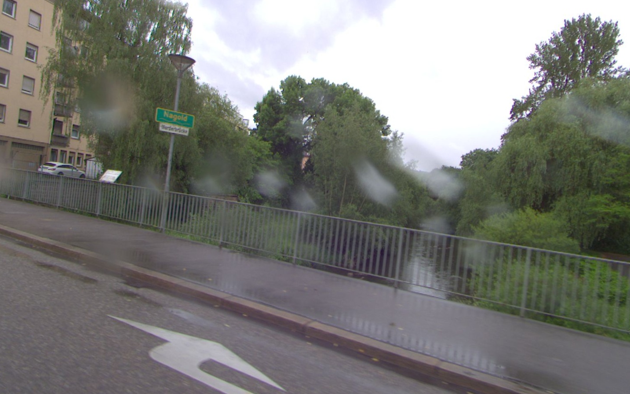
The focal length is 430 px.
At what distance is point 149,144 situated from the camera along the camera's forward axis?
30.9 m

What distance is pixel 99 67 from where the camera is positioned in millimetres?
29665

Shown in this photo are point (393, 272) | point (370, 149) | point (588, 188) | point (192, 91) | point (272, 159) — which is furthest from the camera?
point (272, 159)

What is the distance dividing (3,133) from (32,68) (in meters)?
6.35

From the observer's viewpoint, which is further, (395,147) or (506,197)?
(506,197)

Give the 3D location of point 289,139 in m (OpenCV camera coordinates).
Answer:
(-4.17, -8.98, 70.25)

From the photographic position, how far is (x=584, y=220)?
4222 centimetres

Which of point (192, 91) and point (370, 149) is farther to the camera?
point (370, 149)

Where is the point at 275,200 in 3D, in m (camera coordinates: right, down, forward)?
(-6.17, 0.55, 69.28)

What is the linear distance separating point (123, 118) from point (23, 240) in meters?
23.5

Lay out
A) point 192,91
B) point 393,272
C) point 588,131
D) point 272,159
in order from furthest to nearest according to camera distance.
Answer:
point 272,159, point 588,131, point 192,91, point 393,272

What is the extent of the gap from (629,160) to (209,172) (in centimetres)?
4164

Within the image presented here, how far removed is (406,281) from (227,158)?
120 feet

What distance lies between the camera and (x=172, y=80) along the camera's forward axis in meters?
30.9

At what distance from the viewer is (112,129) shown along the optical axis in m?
29.9

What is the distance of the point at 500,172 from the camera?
48.3 m

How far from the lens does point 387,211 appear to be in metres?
41.7

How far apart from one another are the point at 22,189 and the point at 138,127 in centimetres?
1524

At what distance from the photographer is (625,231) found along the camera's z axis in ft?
181

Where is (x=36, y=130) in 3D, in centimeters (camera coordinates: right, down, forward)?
(-2586, -596, 4097)

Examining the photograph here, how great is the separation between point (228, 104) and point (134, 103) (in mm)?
13049

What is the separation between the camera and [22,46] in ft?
127

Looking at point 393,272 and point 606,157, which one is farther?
point 606,157
